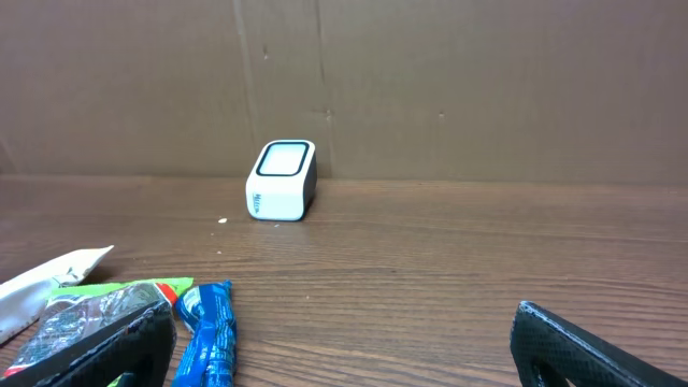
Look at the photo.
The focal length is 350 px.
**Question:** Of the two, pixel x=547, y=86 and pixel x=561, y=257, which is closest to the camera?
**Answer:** pixel x=561, y=257

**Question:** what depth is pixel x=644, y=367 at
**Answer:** 6.0 cm

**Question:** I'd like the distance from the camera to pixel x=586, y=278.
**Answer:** 36.8 cm

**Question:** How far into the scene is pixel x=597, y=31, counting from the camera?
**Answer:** 47.8 cm

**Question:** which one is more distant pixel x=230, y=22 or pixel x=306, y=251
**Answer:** pixel x=230, y=22

